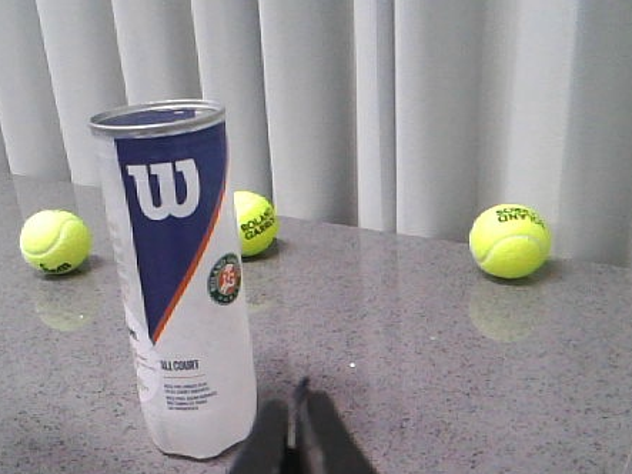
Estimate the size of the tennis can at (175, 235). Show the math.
Real size ≈ 21.0 cm
Edge pixels: (155, 103), (209, 456)
Apparent size = √((209 − 155)² + (456 − 103)²) = 357 px
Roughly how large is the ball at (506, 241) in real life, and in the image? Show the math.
Real size ≈ 6.6 cm
Edge pixels: (470, 241), (549, 241)
Apparent size = 549 − 470 = 79 px
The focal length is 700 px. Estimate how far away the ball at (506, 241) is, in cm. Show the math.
Depth = focal length × real size / apparent size = 700 × 6.6 / 79 = 58.5 cm
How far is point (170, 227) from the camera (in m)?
0.363
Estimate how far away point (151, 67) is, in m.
0.852
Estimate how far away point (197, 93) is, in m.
0.854
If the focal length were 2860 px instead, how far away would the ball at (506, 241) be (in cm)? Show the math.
Depth = focal length × real size / apparent size = 2860 × 6.6 / 79 = 238.9 cm
